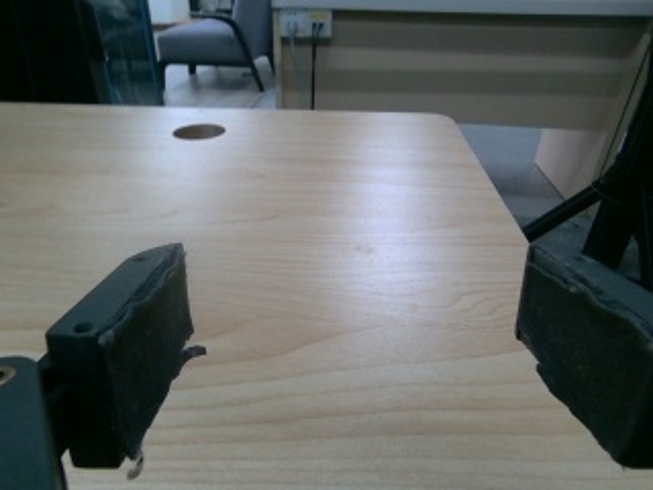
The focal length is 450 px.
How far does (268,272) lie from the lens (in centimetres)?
22.5

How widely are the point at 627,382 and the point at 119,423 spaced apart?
0.250 feet

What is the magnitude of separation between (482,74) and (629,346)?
1.654 metres

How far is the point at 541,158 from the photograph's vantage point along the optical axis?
7.055ft

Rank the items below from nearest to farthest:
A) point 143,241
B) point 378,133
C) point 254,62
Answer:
point 143,241 < point 378,133 < point 254,62

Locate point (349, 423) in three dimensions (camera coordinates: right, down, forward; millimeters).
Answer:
(8, 61, 152)

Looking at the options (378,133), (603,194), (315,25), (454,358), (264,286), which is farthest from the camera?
(315,25)

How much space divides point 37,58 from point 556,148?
6.669 feet

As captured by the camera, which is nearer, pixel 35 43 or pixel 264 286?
pixel 264 286

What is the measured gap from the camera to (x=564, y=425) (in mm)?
153

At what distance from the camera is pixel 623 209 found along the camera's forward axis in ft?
4.155

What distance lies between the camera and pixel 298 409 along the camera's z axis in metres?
0.156

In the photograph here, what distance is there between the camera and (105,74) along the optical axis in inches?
61.53

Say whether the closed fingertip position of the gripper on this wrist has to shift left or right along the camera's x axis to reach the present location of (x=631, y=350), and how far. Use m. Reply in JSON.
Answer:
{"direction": "right", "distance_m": 0.039}

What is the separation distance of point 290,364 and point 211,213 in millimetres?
139

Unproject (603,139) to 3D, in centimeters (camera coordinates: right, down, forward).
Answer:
(99.7, -38.0, 161.1)

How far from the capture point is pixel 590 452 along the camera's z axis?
0.476 ft

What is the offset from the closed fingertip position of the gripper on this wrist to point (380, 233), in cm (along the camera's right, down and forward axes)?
(2.5, -1.3, 14.8)

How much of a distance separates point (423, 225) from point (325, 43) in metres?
1.402

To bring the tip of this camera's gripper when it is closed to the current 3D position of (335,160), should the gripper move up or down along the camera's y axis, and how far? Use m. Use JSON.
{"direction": "up", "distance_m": 0.075}

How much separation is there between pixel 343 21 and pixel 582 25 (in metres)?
0.767

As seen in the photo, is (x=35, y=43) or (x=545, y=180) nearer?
(x=35, y=43)

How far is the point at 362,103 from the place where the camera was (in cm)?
159.4

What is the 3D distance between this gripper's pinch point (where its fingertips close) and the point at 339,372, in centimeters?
7.2

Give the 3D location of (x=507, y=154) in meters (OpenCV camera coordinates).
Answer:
(0.942, -0.475, 2.332)

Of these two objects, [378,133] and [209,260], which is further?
[378,133]

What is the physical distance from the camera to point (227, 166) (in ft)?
1.141
